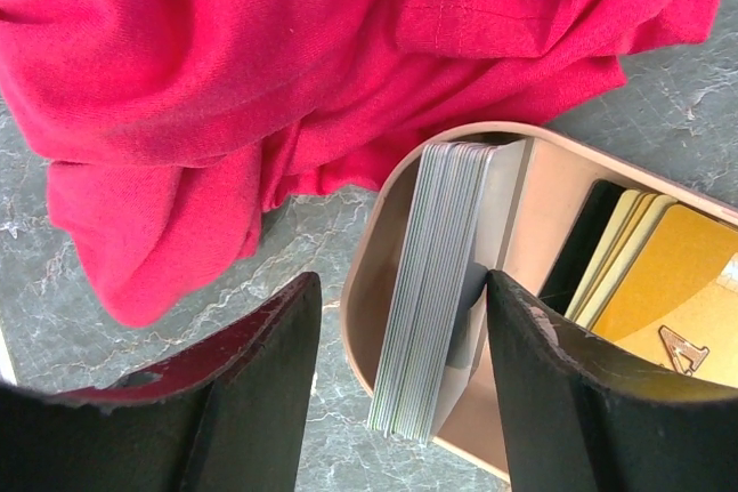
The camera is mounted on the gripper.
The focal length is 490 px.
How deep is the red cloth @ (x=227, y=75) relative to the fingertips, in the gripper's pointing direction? 1.4 cm
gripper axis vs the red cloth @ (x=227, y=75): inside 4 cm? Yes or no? no
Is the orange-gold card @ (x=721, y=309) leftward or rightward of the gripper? right
